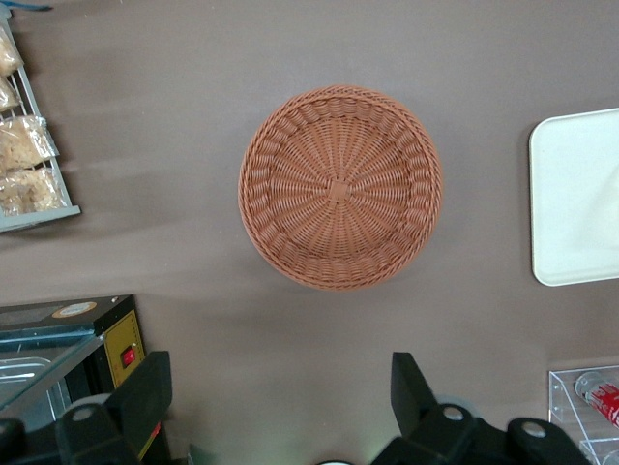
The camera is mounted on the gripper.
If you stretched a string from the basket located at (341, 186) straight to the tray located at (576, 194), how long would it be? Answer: Around 36.8 centimetres, point to point.
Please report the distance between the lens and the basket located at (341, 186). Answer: The camera is 58.1 centimetres from the basket located at (341, 186).
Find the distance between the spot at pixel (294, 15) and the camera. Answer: That's 54.5 centimetres.
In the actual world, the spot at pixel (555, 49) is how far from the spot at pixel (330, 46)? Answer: Approximately 32.9 centimetres.
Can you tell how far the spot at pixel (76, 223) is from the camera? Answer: That's 61.8 centimetres.
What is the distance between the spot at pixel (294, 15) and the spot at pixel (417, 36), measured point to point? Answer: Estimated: 18.2 centimetres.
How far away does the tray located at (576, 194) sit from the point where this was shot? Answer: Approximately 58.2 centimetres.
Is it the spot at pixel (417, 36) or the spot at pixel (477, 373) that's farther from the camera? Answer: The spot at pixel (477, 373) is deeper.
